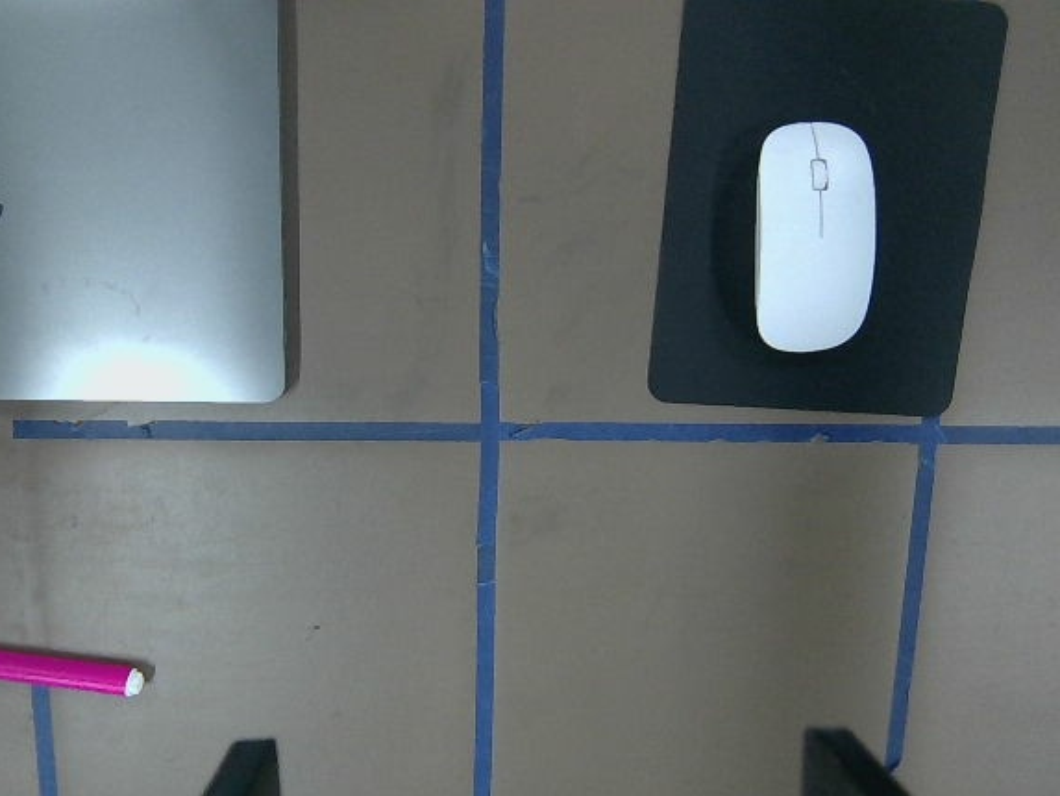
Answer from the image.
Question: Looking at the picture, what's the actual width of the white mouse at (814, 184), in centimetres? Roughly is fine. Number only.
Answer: 6

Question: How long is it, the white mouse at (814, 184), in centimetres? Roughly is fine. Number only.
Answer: 11

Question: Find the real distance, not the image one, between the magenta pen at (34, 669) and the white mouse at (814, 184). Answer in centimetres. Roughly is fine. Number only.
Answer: 48

